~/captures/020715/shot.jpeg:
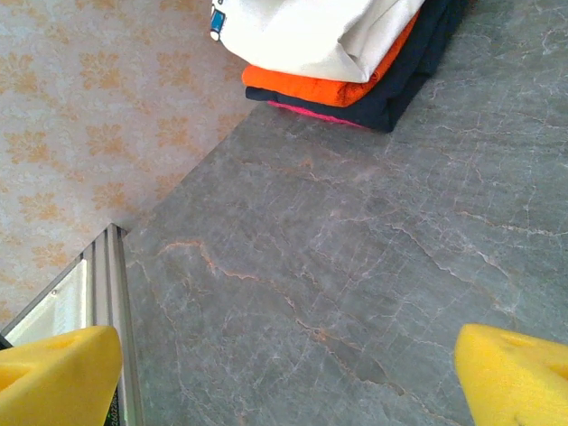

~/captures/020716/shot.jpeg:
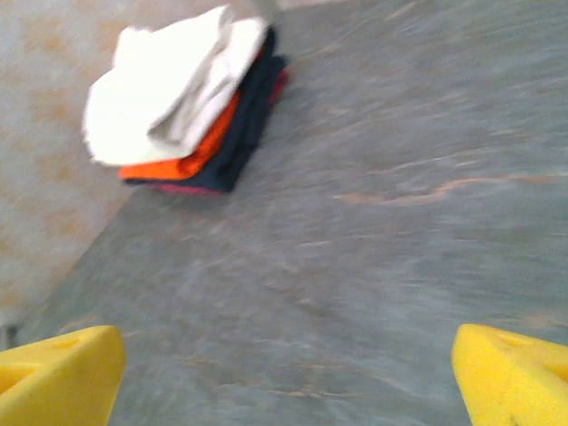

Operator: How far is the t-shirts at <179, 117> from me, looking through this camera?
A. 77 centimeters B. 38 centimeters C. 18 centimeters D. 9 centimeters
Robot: B
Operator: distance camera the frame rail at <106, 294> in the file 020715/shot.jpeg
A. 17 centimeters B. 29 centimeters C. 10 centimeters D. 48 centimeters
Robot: D
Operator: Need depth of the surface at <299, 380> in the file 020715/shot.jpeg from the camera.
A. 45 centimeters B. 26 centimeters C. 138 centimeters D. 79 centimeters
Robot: B
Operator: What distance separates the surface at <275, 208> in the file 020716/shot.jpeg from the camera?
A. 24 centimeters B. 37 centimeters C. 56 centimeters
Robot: B
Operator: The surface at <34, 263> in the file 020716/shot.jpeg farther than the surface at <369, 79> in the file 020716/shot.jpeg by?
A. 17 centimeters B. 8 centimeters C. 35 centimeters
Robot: A
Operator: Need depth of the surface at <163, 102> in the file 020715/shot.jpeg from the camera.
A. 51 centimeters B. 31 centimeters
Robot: A
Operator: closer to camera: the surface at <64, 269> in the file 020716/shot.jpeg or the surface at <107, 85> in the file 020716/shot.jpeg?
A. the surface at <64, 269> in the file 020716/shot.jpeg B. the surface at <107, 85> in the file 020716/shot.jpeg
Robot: B
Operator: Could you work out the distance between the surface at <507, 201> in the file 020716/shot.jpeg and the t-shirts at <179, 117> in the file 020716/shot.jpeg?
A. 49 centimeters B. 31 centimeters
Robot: B
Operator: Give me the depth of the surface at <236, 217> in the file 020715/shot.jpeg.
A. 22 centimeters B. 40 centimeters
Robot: B
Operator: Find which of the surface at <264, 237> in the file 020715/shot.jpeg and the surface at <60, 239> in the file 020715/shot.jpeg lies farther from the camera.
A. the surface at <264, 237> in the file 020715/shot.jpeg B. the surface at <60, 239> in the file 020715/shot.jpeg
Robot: B
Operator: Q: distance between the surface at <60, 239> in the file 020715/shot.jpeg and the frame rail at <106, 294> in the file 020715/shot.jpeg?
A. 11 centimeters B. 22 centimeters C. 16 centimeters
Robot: C
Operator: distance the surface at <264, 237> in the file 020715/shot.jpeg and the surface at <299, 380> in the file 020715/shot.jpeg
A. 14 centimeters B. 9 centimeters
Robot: A
